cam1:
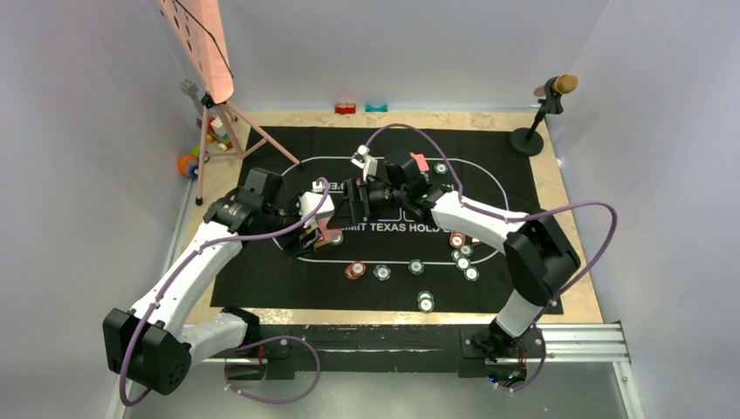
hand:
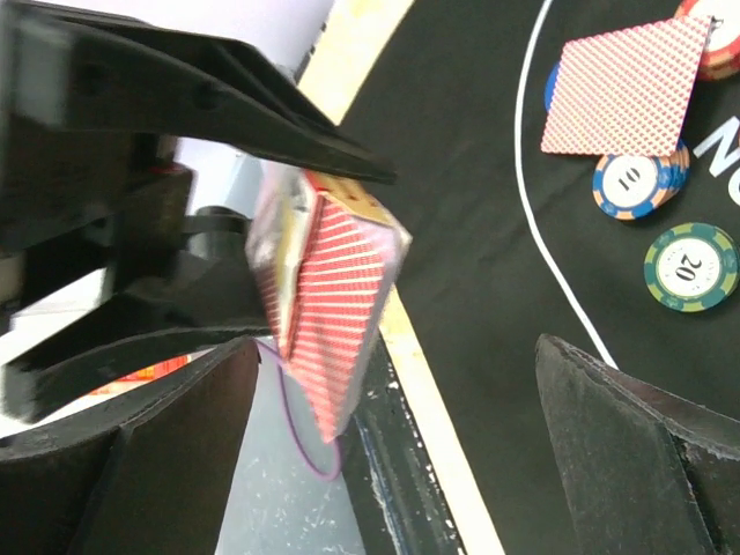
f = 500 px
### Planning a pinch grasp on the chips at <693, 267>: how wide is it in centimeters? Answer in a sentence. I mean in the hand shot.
The real width of the chips at <693, 267> is roughly 4.1 centimeters.

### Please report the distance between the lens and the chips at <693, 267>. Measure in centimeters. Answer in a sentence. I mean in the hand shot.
The camera is separated from the chips at <693, 267> by 22.5 centimeters.

